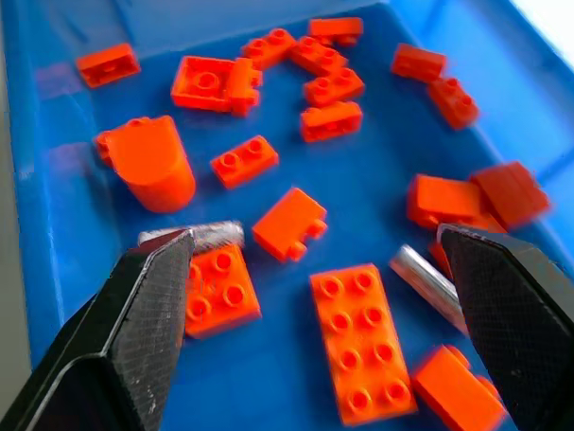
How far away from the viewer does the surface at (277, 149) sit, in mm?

202 mm

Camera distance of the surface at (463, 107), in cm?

20.0 cm

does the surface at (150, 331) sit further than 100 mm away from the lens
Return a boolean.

false

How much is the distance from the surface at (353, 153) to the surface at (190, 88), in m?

0.100 m

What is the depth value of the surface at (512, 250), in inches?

2.8 in

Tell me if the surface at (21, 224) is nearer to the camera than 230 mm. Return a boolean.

true

